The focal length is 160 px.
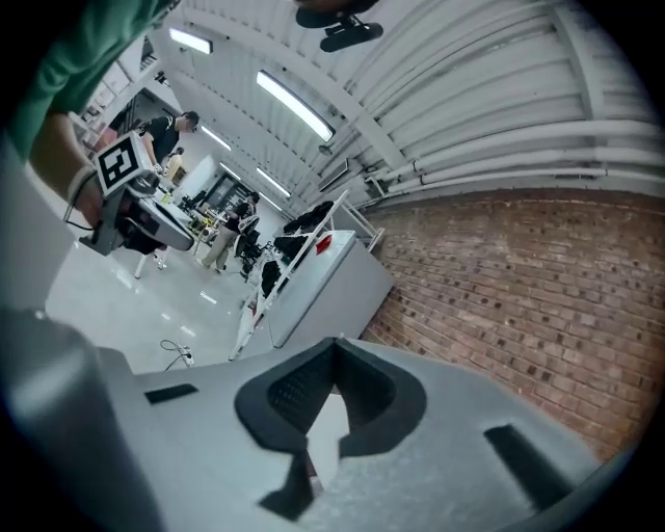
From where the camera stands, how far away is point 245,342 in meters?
1.234

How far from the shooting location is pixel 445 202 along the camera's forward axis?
51.42 inches

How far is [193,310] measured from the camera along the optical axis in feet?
4.908

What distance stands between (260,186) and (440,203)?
4.480 meters

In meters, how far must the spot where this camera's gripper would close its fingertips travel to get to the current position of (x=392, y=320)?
1.120

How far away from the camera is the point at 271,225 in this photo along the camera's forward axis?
14.364 ft

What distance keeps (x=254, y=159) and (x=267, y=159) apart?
60.6 cm

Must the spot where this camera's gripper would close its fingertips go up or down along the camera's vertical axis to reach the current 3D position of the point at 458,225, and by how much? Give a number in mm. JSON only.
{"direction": "up", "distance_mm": 328}

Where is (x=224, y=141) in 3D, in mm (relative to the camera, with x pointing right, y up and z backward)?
(-2940, 3169, -3074)

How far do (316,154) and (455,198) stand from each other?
248.1 centimetres

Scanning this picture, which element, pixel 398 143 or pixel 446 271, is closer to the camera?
pixel 446 271

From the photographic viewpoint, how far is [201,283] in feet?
6.918

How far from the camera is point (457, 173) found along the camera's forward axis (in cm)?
101.6

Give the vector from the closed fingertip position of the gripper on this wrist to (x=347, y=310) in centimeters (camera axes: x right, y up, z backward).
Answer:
(9.3, -28.3, -91.0)

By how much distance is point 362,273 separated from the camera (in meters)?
1.017

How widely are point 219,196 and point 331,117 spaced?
401.4 centimetres

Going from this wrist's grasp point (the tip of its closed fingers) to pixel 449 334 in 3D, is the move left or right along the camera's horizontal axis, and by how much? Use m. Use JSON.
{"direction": "right", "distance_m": 0.650}

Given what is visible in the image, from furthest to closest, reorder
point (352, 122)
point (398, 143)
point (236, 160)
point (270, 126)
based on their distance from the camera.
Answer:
point (236, 160), point (270, 126), point (398, 143), point (352, 122)

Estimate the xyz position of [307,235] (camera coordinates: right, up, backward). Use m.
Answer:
(-0.282, 0.252, -1.566)

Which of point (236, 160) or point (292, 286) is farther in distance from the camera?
point (236, 160)

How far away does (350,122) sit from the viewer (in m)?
1.396

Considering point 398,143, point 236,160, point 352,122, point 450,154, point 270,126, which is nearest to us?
point 450,154

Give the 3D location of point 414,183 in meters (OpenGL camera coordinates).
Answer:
(0.834, 0.807, -1.449)

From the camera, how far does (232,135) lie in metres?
3.140

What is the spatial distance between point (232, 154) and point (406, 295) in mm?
5699

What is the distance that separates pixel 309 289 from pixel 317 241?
572 millimetres

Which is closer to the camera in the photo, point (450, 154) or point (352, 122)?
point (450, 154)
